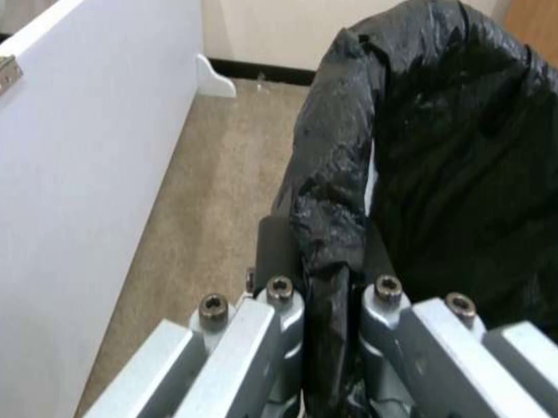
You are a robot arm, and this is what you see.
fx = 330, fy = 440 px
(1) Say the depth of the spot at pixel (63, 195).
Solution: 48.8 centimetres.
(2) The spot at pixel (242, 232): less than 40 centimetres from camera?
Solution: No.
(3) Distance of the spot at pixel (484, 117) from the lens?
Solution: 17.9 centimetres.
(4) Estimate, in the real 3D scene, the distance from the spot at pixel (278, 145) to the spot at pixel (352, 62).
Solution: 92.3 centimetres.
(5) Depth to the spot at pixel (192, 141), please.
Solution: 102.0 centimetres.
